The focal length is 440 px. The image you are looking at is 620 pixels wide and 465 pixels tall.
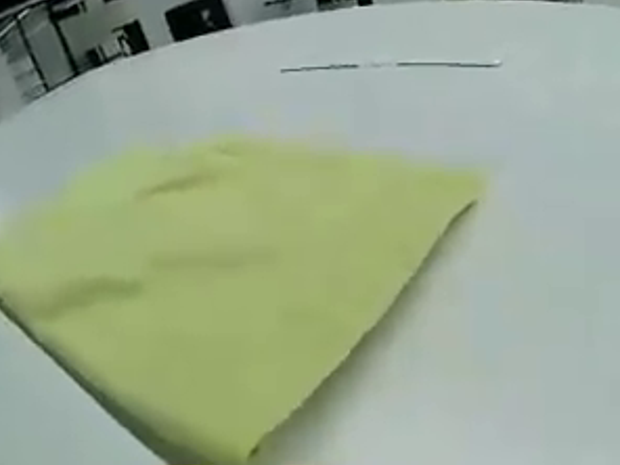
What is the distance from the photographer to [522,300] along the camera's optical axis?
0.169 m

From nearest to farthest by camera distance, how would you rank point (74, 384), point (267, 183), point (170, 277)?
1. point (74, 384)
2. point (170, 277)
3. point (267, 183)

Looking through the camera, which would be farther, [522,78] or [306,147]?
[522,78]

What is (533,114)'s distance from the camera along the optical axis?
31.4cm

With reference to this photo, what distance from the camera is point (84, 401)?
0.169 m

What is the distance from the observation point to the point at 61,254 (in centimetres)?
27.5

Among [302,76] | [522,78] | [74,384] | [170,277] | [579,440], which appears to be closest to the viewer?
[579,440]

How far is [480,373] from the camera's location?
14.6 centimetres

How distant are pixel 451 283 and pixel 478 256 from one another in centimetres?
2.3

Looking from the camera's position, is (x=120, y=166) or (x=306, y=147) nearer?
(x=306, y=147)

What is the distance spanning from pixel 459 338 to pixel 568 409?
2.06 inches

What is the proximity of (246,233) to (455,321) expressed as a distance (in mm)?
118

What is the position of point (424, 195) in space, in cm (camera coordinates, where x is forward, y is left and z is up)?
(23.4, -6.2, 2.0)

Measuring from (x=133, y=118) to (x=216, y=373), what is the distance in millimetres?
534

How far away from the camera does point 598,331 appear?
0.145 metres

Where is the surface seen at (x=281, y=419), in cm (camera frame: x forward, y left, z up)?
(13.9, 0.8, -6.3)

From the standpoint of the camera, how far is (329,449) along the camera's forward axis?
0.134m

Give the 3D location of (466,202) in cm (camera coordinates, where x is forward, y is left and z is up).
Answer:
(23.1, -8.6, 1.7)

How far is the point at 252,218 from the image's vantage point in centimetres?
24.7

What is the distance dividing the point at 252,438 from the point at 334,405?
0.032 meters

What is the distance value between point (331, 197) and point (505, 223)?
0.097 meters

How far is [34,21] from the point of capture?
15.801 feet

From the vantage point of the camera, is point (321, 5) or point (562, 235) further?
point (321, 5)
